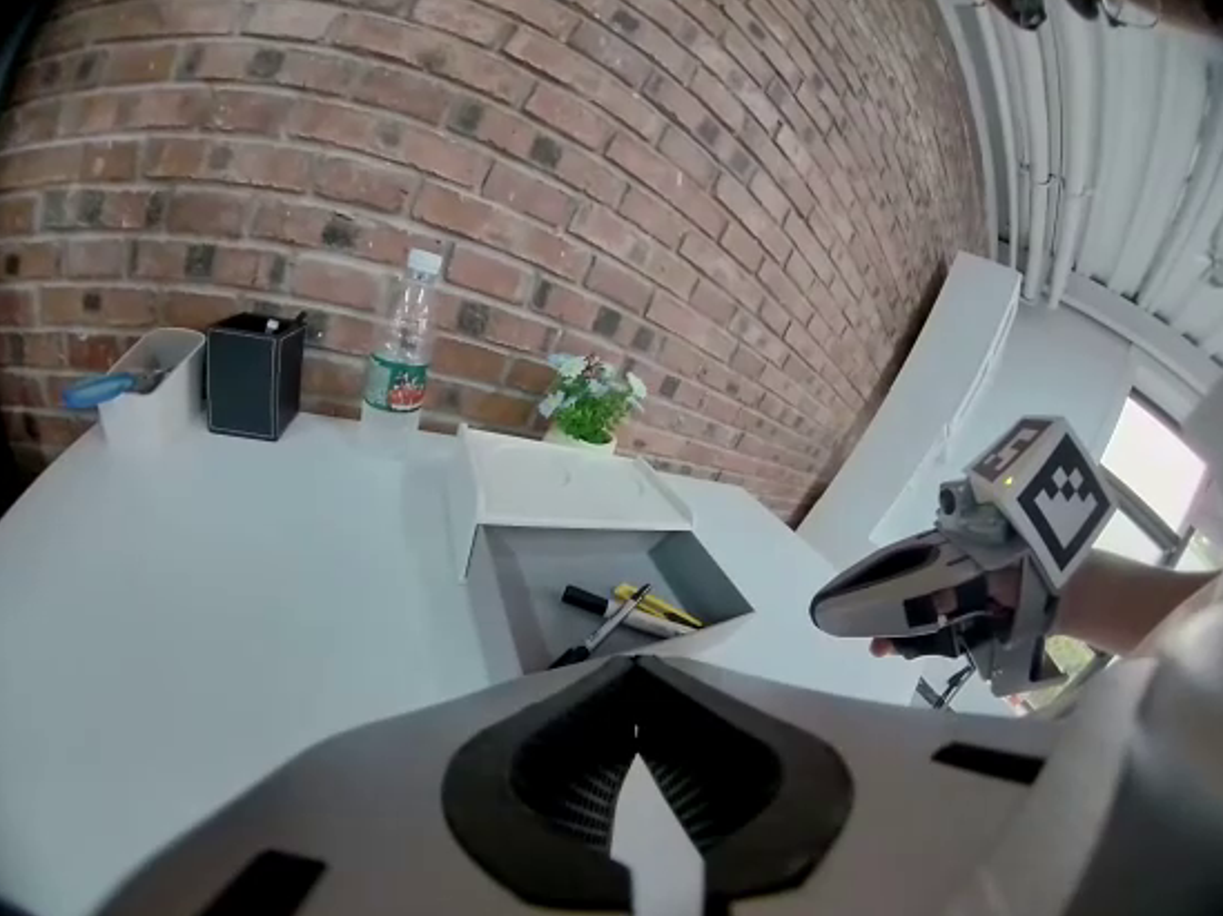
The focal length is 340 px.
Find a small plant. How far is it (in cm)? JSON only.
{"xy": [593, 400], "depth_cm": 43.5}
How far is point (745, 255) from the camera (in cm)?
53.7
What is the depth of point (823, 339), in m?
0.791
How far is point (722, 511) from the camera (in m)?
0.677
